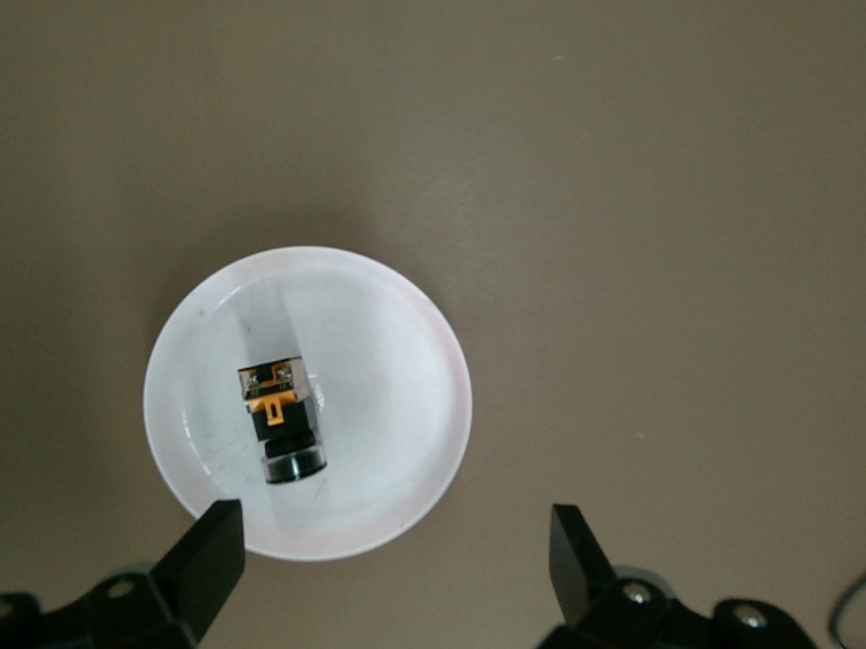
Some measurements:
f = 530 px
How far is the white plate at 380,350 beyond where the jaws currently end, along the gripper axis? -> 153 mm
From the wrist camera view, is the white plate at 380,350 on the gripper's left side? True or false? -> true
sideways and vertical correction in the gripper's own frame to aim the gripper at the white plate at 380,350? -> left by 21 mm; up by 28 mm
